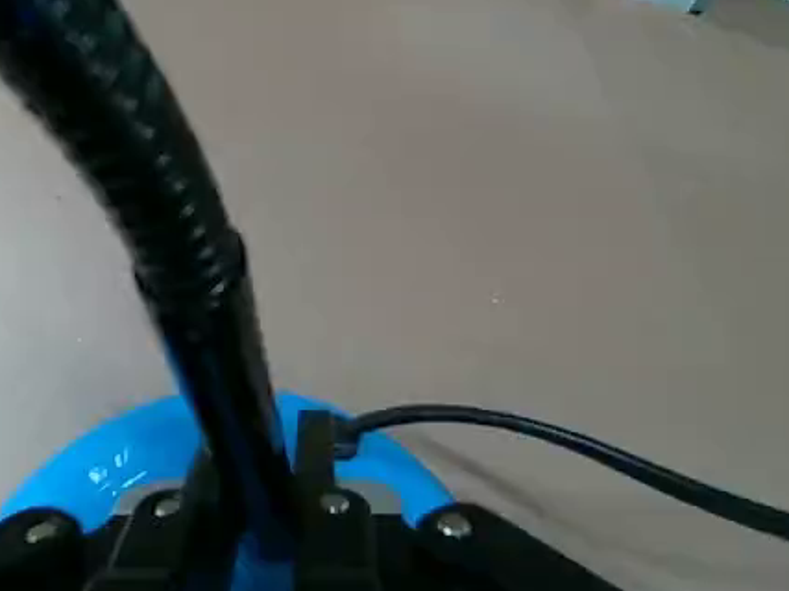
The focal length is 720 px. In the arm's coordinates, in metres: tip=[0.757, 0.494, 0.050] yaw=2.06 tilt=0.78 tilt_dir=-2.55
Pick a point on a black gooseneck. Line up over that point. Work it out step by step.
Black gooseneck: pixel (91, 115)
Spot straight below the gripper: (297, 492)
Gap right in the image ≈ 0.003 m
Gap up in the image ≈ -0.015 m (measured parallel to the ground, though from here the point appears above the landing spot)
Image right, in the arm's axes = (cos(yaw), sin(yaw)) = (cos(2.06), sin(2.06)) = (-0.470, 0.883)
Image up, in the arm's axes = (-sin(yaw), cos(yaw)) = (-0.883, -0.470)
Move = gap right · image right + gap up · image up = 0.003 · (-0.470, 0.883) + (-0.015) · (-0.883, -0.470) = (0.012, 0.010) m
Goal = tip + move = (0.757, 0.494) + (0.012, 0.010) = (0.769, 0.504) m
Distance to move = √(0.012² + 0.010²) = 0.016 m
Lined up to begin with (within 0.02 m)? 0.016 < 0.02, so yes
